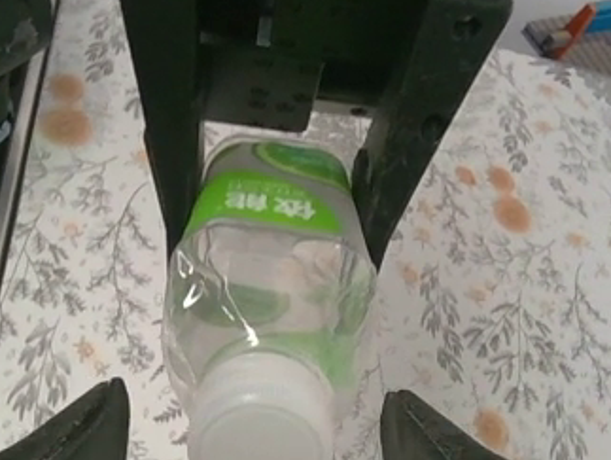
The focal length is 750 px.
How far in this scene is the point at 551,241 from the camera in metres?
0.710

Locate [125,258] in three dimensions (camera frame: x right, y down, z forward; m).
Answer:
(-0.133, 0.021, 0.546)

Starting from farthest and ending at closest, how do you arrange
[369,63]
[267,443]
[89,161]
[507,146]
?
[507,146] → [89,161] → [369,63] → [267,443]

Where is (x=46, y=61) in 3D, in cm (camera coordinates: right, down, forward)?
(-21.7, -14.0, 62.6)

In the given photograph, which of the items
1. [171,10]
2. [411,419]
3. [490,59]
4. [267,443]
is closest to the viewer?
[411,419]

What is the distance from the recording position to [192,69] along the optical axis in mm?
215

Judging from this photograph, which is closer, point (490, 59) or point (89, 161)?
point (89, 161)

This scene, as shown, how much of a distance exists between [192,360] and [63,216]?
397 millimetres

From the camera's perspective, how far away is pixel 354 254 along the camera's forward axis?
20.5 cm

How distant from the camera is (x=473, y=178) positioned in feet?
2.365

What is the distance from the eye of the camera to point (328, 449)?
161 millimetres

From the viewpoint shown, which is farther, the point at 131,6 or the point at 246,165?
the point at 246,165

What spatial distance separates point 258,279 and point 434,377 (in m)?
0.419

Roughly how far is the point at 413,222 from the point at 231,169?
0.441m

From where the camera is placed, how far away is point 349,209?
231mm

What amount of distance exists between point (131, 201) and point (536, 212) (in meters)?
0.383

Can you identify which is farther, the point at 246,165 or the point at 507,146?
the point at 507,146

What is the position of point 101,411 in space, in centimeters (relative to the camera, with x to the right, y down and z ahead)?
(-3.5, 3.1, 12.3)

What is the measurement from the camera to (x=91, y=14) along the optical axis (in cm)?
67.1

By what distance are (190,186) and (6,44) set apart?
293 millimetres

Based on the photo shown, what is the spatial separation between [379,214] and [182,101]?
7.0 centimetres

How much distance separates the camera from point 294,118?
0.267m

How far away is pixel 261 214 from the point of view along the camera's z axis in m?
0.208
